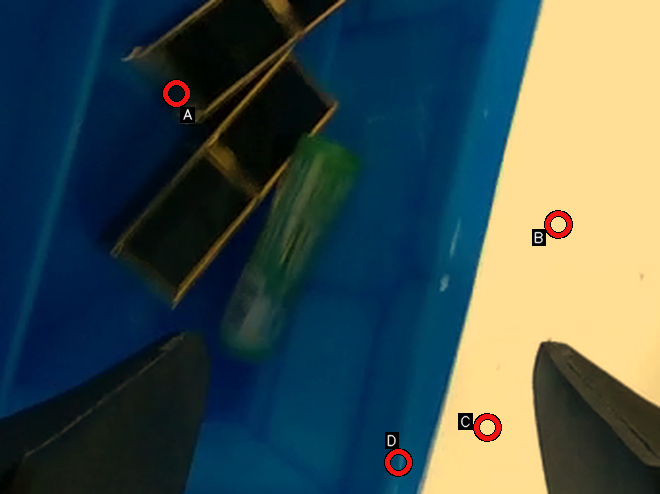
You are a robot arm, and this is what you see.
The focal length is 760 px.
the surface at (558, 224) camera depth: 12.1 inches
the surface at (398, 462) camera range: 6.9 inches
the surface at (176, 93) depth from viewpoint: 8.0 inches
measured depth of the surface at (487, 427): 11.8 inches
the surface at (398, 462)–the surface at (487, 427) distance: 5.3 inches
